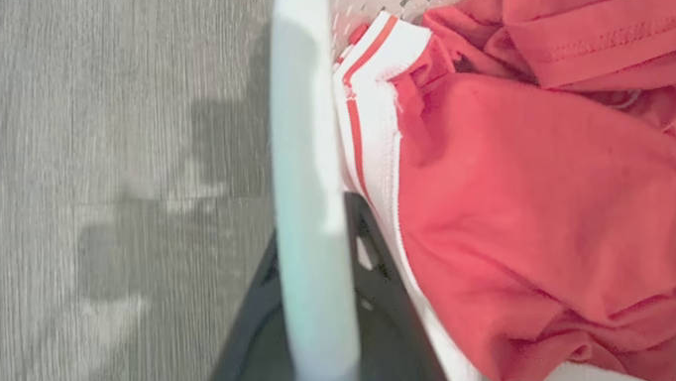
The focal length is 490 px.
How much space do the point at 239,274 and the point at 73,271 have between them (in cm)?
9.6

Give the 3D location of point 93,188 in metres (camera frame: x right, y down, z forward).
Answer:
(-0.146, -0.002, 0.293)

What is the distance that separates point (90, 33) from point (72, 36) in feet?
0.035

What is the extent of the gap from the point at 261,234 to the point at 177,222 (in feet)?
0.166

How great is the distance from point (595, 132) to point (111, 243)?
263mm

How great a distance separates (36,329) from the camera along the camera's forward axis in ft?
0.949

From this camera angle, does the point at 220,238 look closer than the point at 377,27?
No

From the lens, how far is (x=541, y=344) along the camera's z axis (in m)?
0.183

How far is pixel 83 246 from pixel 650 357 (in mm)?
291

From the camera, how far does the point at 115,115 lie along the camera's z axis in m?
0.294

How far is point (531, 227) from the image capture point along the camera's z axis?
175mm

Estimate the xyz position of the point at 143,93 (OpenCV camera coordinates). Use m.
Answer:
(-0.120, -0.060, 0.297)

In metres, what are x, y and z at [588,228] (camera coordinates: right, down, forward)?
(0.089, 0.013, 0.174)

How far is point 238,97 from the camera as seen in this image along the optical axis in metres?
0.305

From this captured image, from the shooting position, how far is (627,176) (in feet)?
0.563

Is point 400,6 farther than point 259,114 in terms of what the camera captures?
No

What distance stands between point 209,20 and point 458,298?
0.230 metres

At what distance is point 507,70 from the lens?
0.186 meters

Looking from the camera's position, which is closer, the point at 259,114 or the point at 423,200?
the point at 423,200

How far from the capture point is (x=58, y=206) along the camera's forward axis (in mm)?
290

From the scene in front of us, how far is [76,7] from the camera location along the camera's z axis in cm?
29.1
